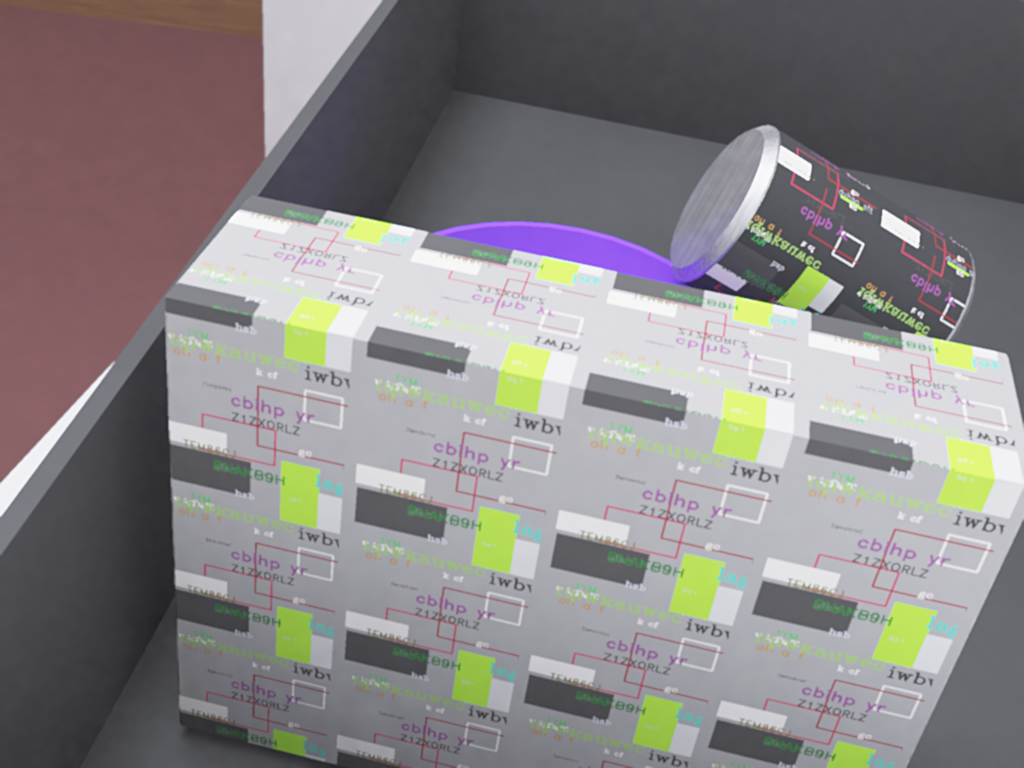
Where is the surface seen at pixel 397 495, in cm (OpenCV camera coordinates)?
(-3.1, 3.0, 34.7)

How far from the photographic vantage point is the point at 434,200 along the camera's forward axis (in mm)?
689

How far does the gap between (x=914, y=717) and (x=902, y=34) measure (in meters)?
0.467

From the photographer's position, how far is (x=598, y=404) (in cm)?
31.7

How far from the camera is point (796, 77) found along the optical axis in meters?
0.738

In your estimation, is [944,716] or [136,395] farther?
[944,716]

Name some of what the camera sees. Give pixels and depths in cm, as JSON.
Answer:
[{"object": "box", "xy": [564, 509], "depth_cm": 33.8}]

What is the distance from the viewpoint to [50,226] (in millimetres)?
2229

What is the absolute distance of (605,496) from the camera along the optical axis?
33.3 centimetres

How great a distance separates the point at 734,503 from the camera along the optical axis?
32.6 centimetres

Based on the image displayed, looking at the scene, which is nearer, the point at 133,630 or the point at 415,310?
the point at 415,310

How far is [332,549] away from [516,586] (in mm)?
53

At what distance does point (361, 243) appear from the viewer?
0.360m

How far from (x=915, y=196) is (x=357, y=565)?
50.2cm

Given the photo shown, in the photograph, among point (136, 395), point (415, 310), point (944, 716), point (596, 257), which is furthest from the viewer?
point (596, 257)

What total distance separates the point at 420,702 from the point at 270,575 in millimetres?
61

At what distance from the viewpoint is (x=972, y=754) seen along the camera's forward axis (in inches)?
17.77

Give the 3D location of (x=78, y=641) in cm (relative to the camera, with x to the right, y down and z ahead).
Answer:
(-13.0, 7.7, 38.5)
